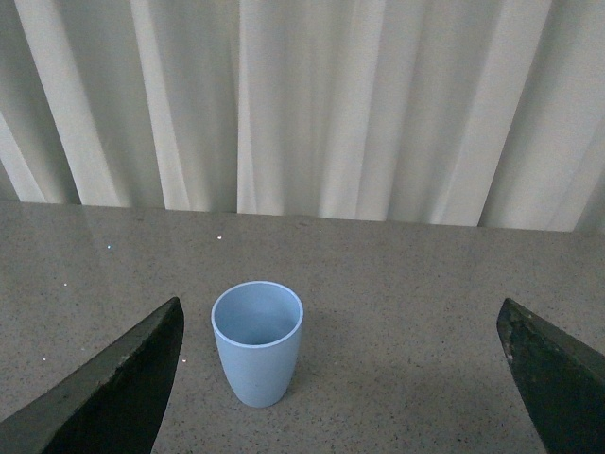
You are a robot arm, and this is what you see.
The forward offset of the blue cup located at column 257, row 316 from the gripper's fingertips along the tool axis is 21.3 cm.
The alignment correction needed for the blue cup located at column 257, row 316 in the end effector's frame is 5.4 cm to the left and 19.7 cm down.
